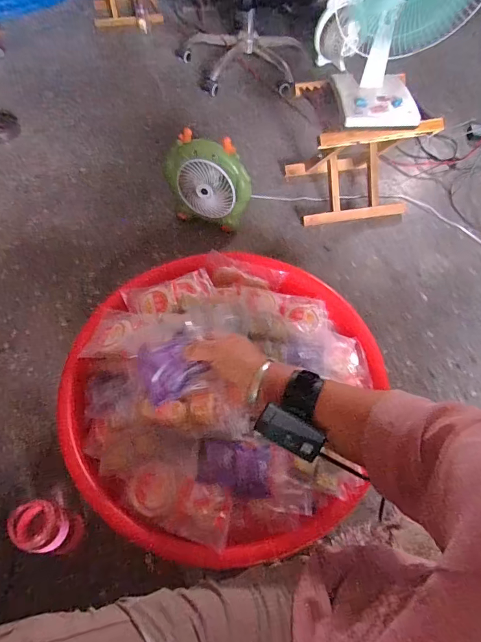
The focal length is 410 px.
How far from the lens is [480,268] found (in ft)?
3.665

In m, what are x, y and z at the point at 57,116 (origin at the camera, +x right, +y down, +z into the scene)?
(-0.693, -0.774, 1.533)

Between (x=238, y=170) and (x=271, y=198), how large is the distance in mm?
241

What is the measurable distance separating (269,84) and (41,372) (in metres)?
1.423

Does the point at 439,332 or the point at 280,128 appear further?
the point at 280,128

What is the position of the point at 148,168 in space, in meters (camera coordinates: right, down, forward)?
(-0.309, -0.515, 1.367)

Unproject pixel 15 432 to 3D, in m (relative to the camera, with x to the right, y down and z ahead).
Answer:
(-0.492, 0.244, 0.884)

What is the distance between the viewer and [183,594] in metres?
0.363

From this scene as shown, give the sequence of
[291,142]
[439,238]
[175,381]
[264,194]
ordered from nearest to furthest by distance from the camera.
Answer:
1. [175,381]
2. [439,238]
3. [264,194]
4. [291,142]

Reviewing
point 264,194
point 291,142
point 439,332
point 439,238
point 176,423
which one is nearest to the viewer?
point 176,423

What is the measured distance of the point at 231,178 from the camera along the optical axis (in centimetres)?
107.6

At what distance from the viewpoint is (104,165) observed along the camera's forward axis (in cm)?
138.5

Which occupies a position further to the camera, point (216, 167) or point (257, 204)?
point (257, 204)

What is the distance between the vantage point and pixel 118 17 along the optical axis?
6.488 feet

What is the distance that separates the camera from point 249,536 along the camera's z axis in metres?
0.627

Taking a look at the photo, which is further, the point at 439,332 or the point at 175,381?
the point at 439,332

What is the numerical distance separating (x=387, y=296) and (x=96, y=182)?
38.85 inches

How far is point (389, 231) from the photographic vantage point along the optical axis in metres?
1.200

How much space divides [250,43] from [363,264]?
3.683 ft

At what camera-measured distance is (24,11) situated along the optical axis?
1.950 m

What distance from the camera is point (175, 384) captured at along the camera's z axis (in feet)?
1.731

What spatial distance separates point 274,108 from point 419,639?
1.751m

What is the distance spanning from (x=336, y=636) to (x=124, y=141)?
1.532 m
